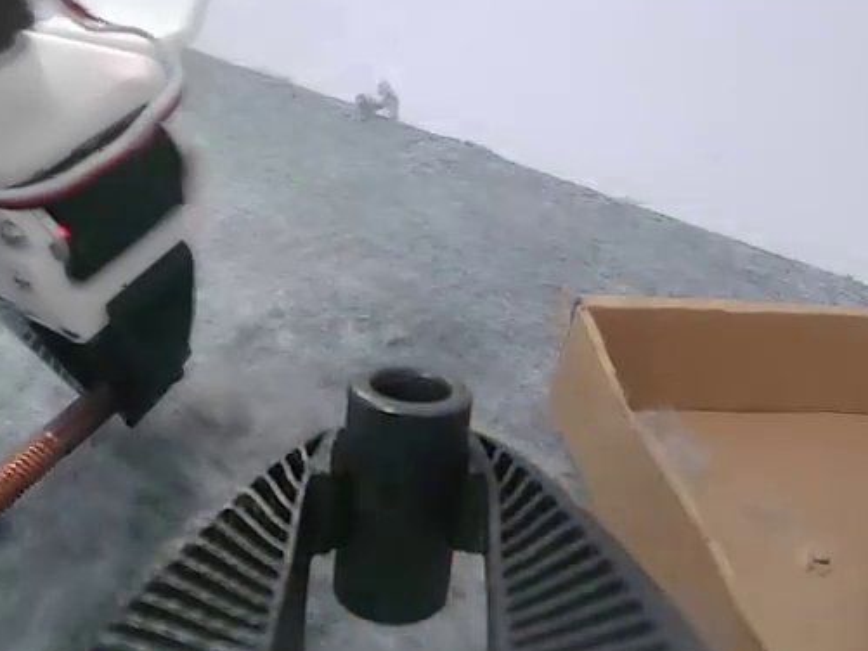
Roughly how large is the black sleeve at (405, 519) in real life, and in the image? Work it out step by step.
True span ≈ 3.7 cm
Endpoints: (392, 623), (424, 373)
Span in pixels = √((424 - 392)² + (623 - 373)²) = 252 px
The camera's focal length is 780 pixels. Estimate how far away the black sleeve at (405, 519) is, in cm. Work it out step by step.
Distance from the camera = focal length × true span / span in pixels = 780 × 3.7 / 252 = 11.5 cm
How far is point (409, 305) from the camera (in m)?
0.298
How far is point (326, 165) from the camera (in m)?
0.413
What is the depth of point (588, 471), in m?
0.215
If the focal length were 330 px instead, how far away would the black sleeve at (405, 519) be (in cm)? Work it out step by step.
Distance from the camera = focal length × true span / span in pixels = 330 × 3.7 / 252 = 4.8 cm
